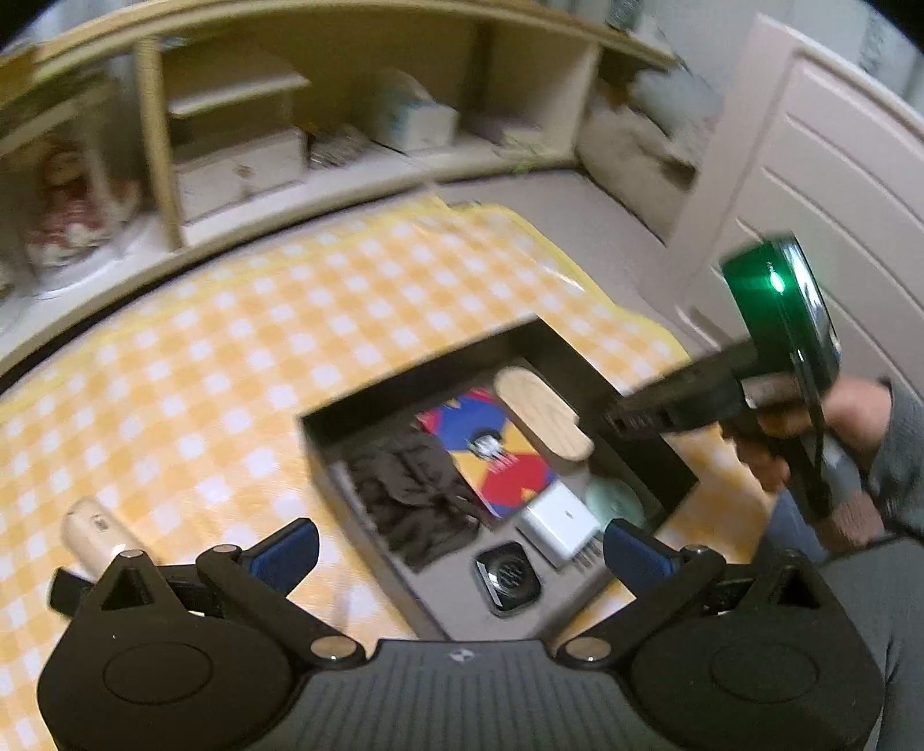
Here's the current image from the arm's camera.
If you crop this photo a little at a time from the top edge, which of the white charger or the rounded wooden block at (521, 389) gets cut off first? the rounded wooden block
If the picture were flipped upside down, would the white charger be above the rounded wooden block at (521, 389)? yes
